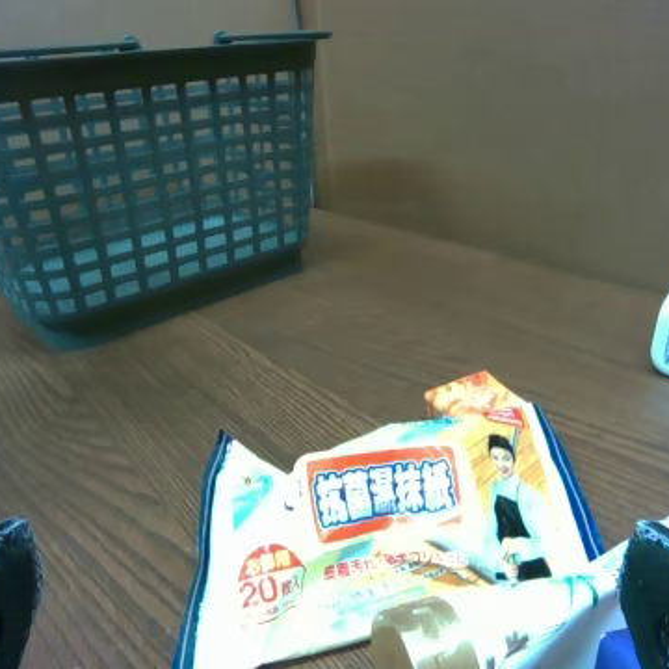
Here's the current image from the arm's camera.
teleop check: sideways distance from claw to the packet at x=346, y=537? (Unit: m)

0.009 right

tcp to the packet at x=346, y=537 along the approach axis, how far
(Unit: m) Leave out the unit.

0.162

